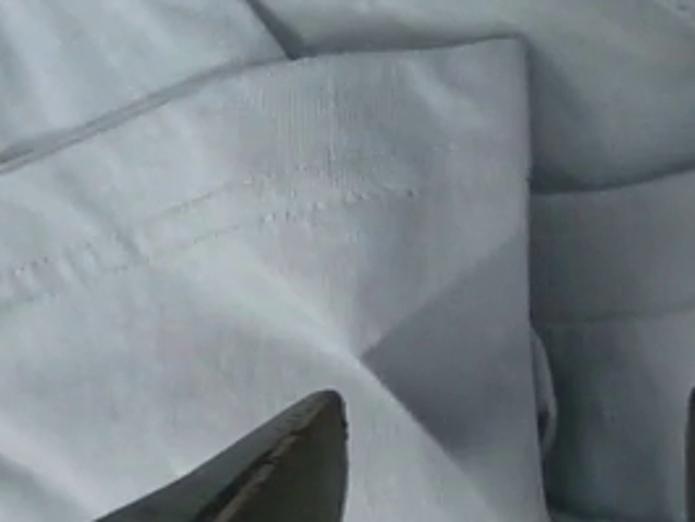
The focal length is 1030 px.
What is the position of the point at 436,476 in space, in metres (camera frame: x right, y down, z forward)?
(0.016, 0.038, 0.180)

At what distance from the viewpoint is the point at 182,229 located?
0.656 ft

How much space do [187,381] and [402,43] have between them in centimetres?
8.3

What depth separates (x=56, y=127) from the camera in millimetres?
204

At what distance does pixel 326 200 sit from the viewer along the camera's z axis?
0.184 m

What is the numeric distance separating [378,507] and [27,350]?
0.285 ft

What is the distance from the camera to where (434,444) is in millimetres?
180

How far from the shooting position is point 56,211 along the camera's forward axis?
0.211m

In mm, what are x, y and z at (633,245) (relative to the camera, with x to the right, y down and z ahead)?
(46, -3, 162)

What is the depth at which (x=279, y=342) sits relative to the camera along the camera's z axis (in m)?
0.197

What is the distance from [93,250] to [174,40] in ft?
0.155

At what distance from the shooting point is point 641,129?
0.156m

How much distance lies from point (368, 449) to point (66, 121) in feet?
0.269

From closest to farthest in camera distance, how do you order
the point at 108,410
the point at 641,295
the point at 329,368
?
1. the point at 641,295
2. the point at 329,368
3. the point at 108,410

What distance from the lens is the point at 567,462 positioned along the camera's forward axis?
18.2cm

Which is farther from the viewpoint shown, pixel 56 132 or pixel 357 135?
pixel 56 132

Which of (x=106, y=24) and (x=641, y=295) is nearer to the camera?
(x=641, y=295)

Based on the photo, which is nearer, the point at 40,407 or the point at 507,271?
the point at 507,271

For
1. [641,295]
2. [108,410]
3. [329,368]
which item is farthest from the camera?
[108,410]

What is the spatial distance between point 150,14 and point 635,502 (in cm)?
12.0

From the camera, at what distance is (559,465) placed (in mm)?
183

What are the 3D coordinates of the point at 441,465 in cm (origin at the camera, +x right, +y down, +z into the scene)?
(1.7, 3.6, 17.9)
